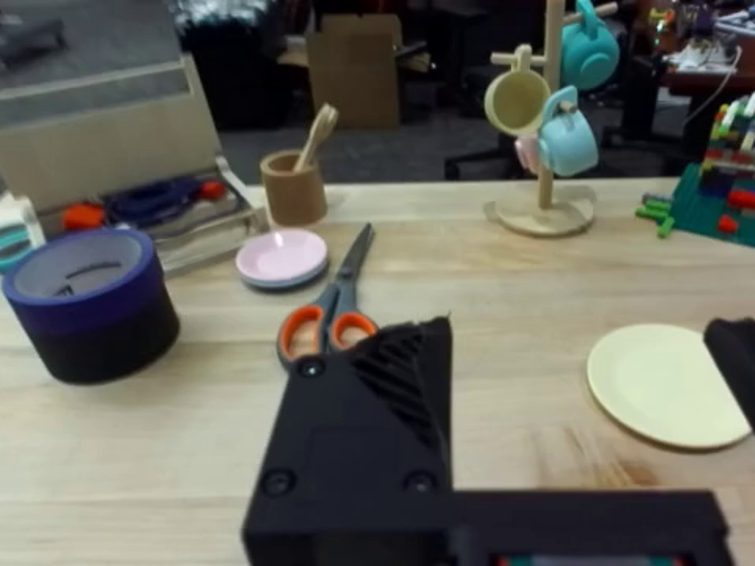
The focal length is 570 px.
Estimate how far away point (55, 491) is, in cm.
34.0
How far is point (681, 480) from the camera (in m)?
0.34
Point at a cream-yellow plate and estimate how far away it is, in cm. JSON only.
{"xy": [655, 379], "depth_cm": 40.6}
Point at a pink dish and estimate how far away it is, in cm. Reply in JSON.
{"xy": [282, 257], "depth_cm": 52.3}
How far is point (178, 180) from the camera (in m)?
0.57
